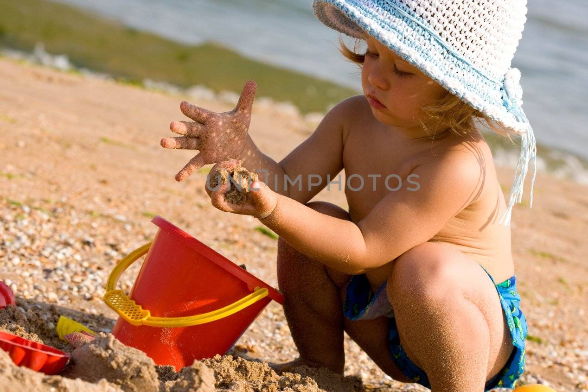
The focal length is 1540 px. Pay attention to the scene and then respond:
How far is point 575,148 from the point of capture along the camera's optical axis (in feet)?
68.0

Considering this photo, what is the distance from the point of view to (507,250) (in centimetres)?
535

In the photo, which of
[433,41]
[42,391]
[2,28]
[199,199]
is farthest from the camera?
[2,28]

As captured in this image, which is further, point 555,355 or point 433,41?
point 555,355

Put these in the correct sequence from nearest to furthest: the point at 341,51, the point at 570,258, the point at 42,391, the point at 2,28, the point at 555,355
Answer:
the point at 42,391, the point at 341,51, the point at 555,355, the point at 570,258, the point at 2,28

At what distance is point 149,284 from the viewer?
193 inches

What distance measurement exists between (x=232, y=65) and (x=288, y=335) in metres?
15.0

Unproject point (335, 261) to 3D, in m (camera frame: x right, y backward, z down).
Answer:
(0.12, -4.56, 0.19)

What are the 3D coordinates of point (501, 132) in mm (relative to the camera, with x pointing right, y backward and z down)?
(666, -4936, -203)

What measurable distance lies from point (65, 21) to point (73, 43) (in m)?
1.09

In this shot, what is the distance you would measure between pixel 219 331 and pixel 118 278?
452 mm

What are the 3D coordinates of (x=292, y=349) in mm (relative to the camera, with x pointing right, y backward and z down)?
(-6, -6124, 610)

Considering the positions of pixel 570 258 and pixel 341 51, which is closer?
pixel 341 51

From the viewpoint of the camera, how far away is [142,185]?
29.2ft

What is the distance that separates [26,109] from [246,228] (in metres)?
2.99

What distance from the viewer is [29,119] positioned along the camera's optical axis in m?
10.3

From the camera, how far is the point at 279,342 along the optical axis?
6.21 m

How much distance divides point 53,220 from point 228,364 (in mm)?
2529

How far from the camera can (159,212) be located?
321 inches

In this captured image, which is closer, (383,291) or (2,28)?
(383,291)

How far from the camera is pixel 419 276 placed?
14.7 ft

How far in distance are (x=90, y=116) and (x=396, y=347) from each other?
22.3 feet

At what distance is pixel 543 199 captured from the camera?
46.6 ft
